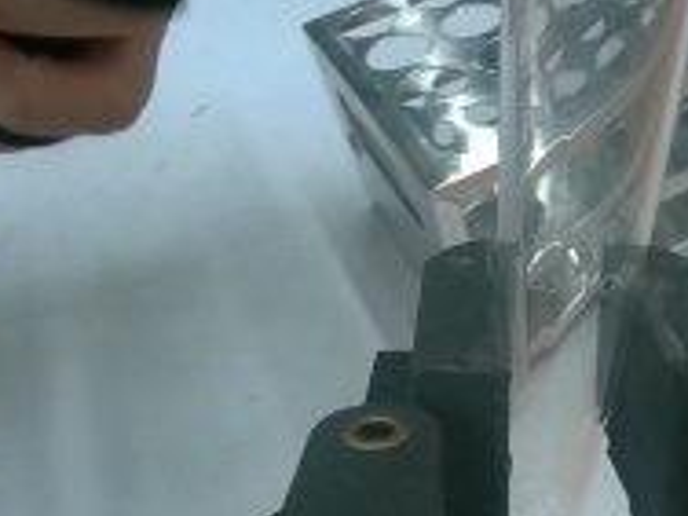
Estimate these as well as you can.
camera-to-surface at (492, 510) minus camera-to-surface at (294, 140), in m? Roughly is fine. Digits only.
-0.27
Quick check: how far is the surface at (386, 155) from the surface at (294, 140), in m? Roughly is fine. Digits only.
0.15
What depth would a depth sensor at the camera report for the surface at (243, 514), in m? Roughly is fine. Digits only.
0.22
